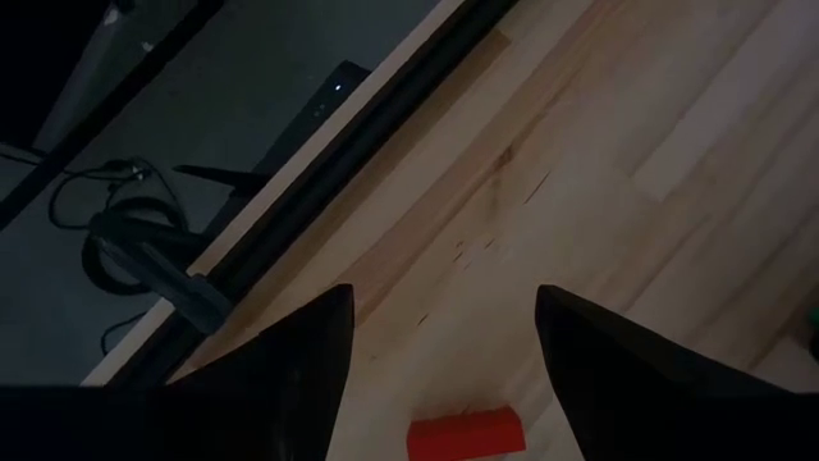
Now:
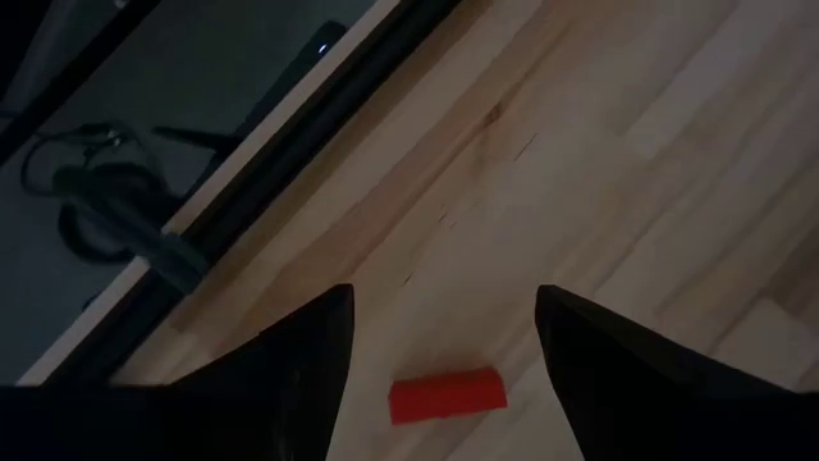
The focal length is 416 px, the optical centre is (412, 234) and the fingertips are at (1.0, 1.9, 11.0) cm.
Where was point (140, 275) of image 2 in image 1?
[165, 317]
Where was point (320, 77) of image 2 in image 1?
[343, 122]
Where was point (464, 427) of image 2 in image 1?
out of view
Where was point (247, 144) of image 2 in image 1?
[272, 185]
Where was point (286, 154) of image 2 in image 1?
[308, 196]
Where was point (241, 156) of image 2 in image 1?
[265, 198]
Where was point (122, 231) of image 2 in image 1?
[150, 274]
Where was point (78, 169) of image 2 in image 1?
[107, 210]
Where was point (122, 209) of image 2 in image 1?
[150, 252]
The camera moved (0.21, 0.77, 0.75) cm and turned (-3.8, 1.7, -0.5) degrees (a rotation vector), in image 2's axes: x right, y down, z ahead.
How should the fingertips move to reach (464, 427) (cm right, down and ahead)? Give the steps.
In image 1: out of view, so can't triangulate
Estimated depth ~ 23.8 cm
Right of the camera ~ 3.0 cm
Down from the camera ~ 11.2 cm
Offset = (right, down, depth) - fingertips = (3.0, 11.2, 23.8) - (1.0, 1.9, 11.0) = (2.0, 9.3, 12.8) cm
Between the fingers? no
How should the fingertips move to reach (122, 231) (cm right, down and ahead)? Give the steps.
In image 1: (150, 274)
Lens distortion: small, but the point shifts too little to triangulate reliably
Estimated depth ~ 22.1 cm
Right of the camera ~ -15.6 cm
Down from the camera ~ -0.2 cm
Offset = (right, down, depth) - fingertips = (-15.6, -0.2, 22.1) - (1.0, 1.9, 11.0) = (-16.6, -2.1, 11.1) cm
Between the fingers? no
